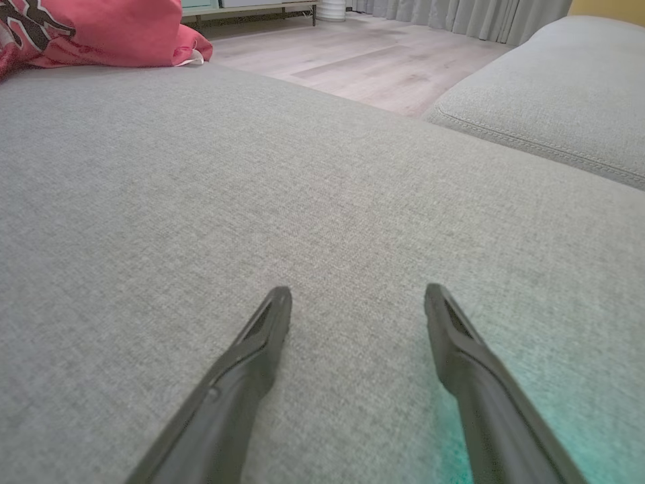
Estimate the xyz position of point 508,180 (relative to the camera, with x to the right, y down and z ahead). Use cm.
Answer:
(10.9, -3.6, 18.7)

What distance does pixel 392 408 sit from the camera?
8.3 cm

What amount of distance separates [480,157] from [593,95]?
0.354 metres

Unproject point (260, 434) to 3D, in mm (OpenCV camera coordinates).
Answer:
(-16, 48, 80)

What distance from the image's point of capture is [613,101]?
1.315 ft

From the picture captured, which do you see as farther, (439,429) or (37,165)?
(37,165)

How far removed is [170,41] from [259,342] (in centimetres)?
36.9

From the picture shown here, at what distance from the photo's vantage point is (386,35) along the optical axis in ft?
8.923

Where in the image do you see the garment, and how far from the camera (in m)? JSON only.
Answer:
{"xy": [90, 33], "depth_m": 0.304}

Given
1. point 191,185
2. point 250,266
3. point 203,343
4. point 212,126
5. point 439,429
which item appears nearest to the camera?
point 439,429

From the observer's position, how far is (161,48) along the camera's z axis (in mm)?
340

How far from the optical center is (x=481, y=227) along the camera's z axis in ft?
0.472

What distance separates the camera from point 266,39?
7.463 ft

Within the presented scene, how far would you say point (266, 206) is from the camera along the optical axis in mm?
152

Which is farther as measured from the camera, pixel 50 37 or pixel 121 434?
pixel 50 37

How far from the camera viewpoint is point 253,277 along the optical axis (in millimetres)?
119

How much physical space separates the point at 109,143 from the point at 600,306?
0.818ft

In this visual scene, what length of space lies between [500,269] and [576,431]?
0.061 meters
